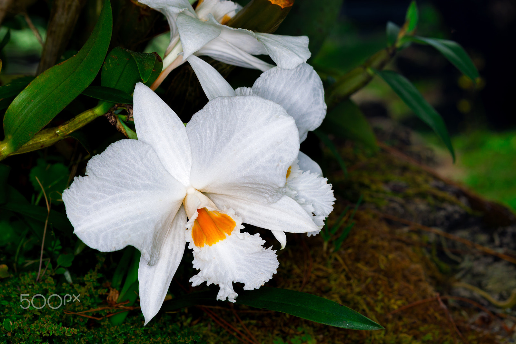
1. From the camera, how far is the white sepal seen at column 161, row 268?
It's roughly 17.6 cm from the lens.
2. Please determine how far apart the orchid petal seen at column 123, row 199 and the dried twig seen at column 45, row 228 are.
6.3 cm
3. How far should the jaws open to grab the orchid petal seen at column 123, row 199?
Somewhere near 4.0 cm.
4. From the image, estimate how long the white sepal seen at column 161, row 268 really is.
I'd guess 4.8 cm.
